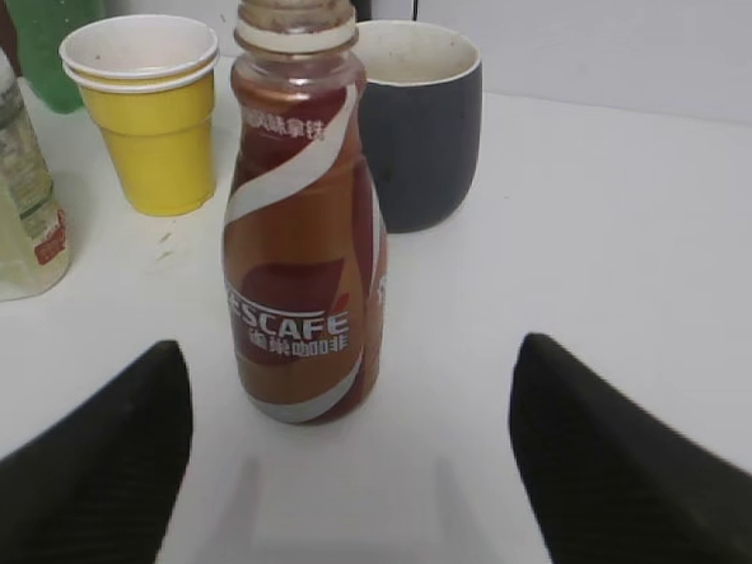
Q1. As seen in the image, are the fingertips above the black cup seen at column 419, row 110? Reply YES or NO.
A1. NO.

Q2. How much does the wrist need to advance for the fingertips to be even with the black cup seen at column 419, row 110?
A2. Around 0.174m forward.

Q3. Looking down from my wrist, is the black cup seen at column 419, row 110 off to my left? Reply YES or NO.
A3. NO

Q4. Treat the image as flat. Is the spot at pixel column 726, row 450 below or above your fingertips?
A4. The spot at pixel column 726, row 450 appears below the fingertips in the image.

